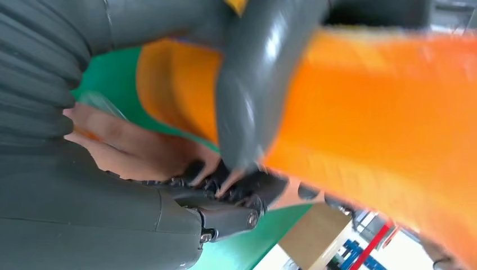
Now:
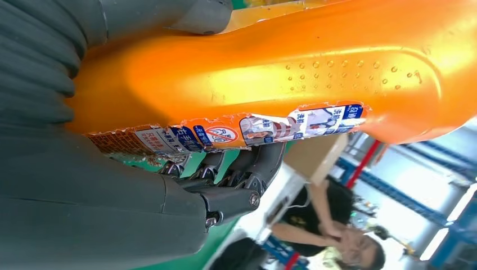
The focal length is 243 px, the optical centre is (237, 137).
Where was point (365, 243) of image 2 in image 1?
out of view
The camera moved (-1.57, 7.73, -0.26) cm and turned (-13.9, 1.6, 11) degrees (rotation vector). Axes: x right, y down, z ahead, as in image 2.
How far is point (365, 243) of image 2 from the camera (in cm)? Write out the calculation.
Match in image 1: out of view, so can't triangulate
Depth ≈ 109.5 cm
